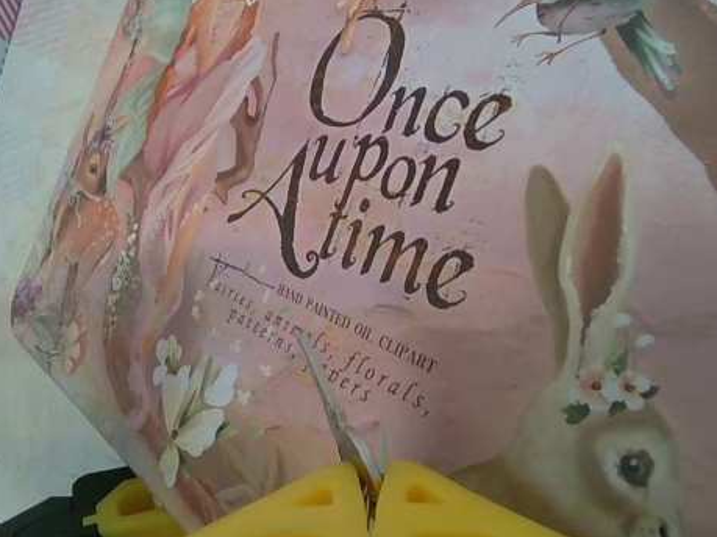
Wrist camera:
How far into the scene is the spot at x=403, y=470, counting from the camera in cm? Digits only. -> 8.7
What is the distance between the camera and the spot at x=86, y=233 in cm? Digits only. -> 19.6
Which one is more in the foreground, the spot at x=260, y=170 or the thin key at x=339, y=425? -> thin key at x=339, y=425
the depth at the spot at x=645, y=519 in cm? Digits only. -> 7.5
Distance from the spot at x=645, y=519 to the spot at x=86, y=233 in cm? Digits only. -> 17.7
